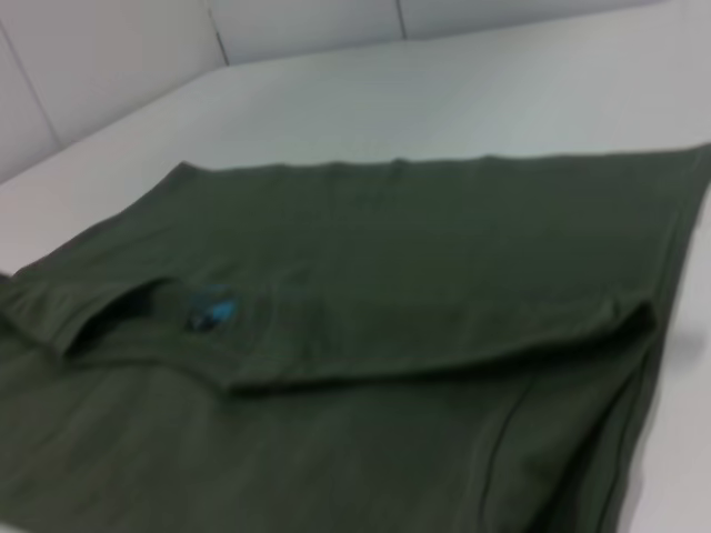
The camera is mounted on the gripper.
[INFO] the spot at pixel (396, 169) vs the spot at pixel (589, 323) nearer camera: spot at pixel (589, 323)
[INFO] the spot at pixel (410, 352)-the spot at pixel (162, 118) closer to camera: spot at pixel (410, 352)
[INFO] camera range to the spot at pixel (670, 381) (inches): 12
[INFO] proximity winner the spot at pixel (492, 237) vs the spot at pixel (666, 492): spot at pixel (666, 492)
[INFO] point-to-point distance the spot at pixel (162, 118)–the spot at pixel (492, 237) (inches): 28
